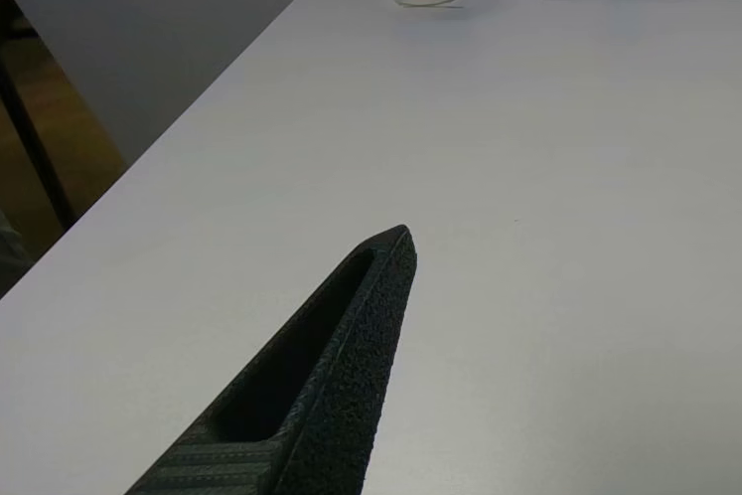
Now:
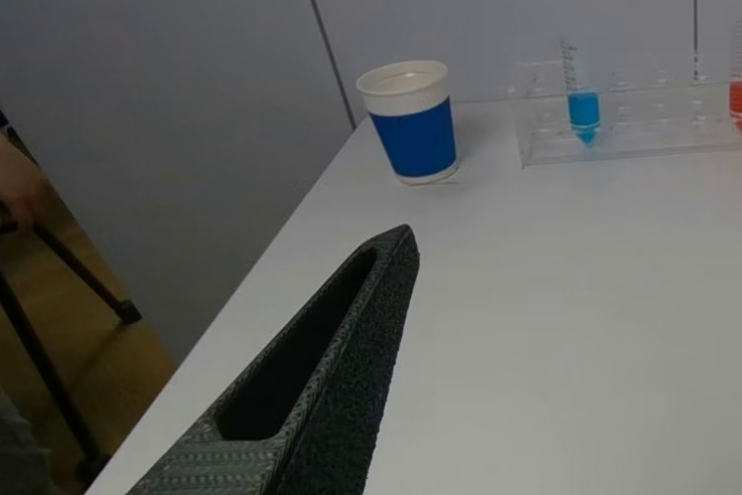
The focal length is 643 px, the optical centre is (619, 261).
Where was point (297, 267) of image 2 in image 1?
[270, 83]
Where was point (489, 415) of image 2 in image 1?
[482, 260]
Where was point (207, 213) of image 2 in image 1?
[184, 35]
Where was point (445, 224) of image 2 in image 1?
[445, 50]
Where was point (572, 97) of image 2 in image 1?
out of view
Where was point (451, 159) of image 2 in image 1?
out of view
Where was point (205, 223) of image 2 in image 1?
[183, 47]
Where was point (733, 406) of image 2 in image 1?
out of view
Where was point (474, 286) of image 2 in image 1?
[474, 119]
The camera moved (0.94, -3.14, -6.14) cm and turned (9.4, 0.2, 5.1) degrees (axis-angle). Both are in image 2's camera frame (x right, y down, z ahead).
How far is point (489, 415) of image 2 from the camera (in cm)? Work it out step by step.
Match in image 1: (482, 260)
Lens distortion: small
Without the rotation = (482, 260) rotated by (-9.4, -0.2, -5.1) degrees = (483, 379)
Disparity in y = 379 - 415 = -36 px
Pixels from centre = 379 - 261 = 118 px
Depth = (focal length · move down - pixels from centre · move ahead) / disparity = (643 · (-3.14) - 118 · (-6.14)) / (-36) = (-2019.02 - (-724.52)) / (-36) = -1294.5 / (-36) = 36.0 cm
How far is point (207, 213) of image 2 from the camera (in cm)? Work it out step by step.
Match in image 1: (184, 35)
Lens distortion: small
Without the rotation = (184, 35) rotated by (-9.4, -0.2, -5.1) degrees = (184, 185)
Disparity in y = 185 - 213 = -28 px
Pixels from centre = 185 - 261 = -76 px
Depth = (focal length · move down - pixels from centre · move ahead) / disparity = (643 · (-3.14) - (-76) · (-6.14)) / (-28) = (-2019.02 - 466.64) / (-28) = -2485.66 / (-28) = 88.8 cm
